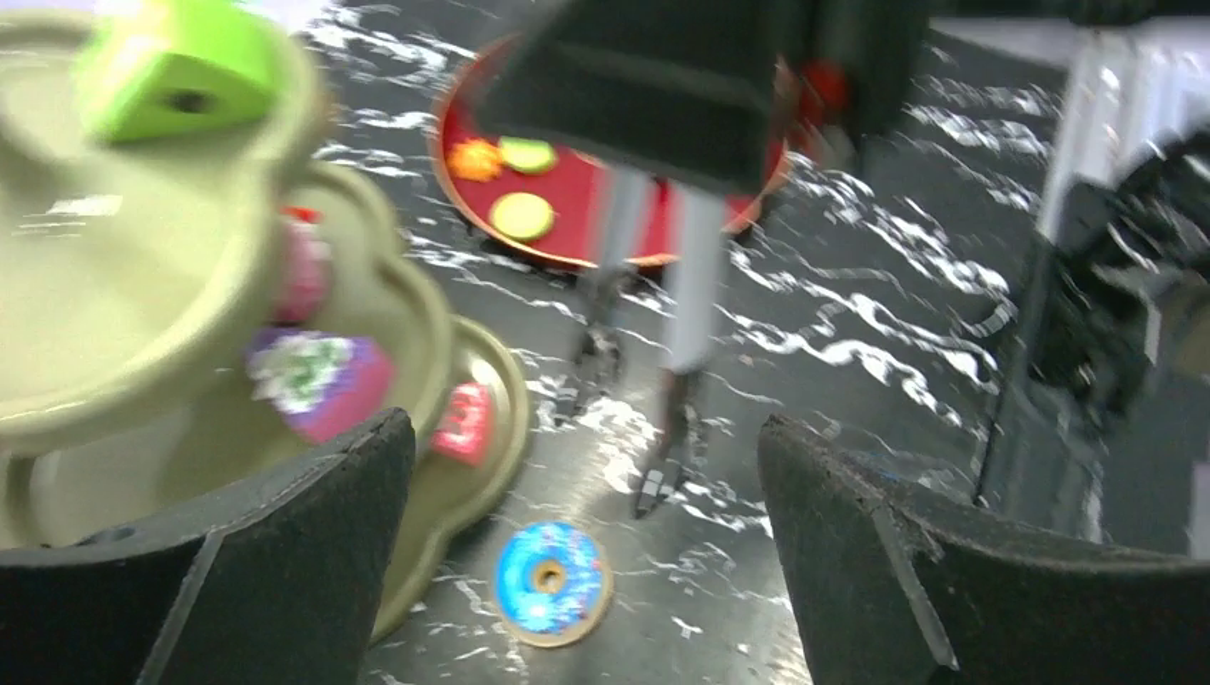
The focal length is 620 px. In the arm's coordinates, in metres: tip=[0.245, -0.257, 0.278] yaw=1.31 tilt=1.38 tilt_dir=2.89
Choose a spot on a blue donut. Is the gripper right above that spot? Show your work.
Blue donut: pixel (550, 580)
Spot straight below the gripper: (595, 574)
Offset right in the picture: about -0.026 m
Offset up in the picture: about -0.002 m
Picture right, in the arm's axes = (cos(yaw), sin(yaw)) = (cos(1.31), sin(1.31)) = (0.258, 0.966)
Picture up, in the arm's axes = (-sin(yaw), cos(yaw)) = (-0.966, 0.258)
Move = offset right * picture right + offset up * picture up = -0.026 * (0.258, 0.966) + (-0.002) * (-0.966, 0.258) = (-0.005, -0.026) m
New position = tip + move = (0.245, -0.257) + (-0.005, -0.026) = (0.240, -0.283) m
Length of the move = sqrt((-0.005)^2 + (-0.026)^2) = 0.026 m
Lined up (within 0.02 m)? 0.026 >= 0.02, so no
